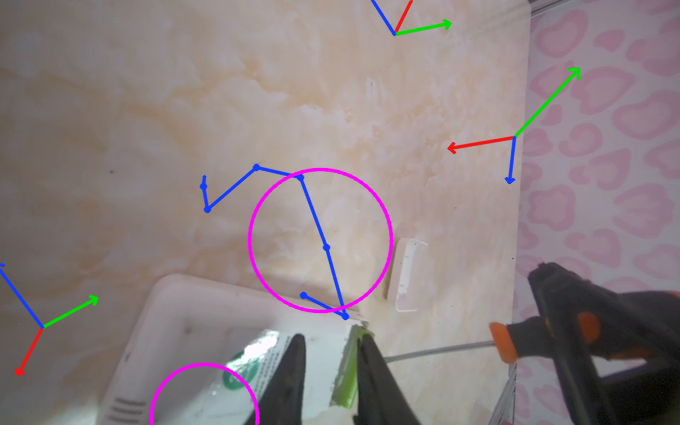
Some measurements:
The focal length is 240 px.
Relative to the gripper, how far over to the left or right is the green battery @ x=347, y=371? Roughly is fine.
11 millimetres right.

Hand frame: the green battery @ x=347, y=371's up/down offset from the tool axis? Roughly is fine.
53 millimetres down.

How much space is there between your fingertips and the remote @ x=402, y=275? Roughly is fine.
119 millimetres.

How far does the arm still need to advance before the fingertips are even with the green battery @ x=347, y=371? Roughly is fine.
24 millimetres.

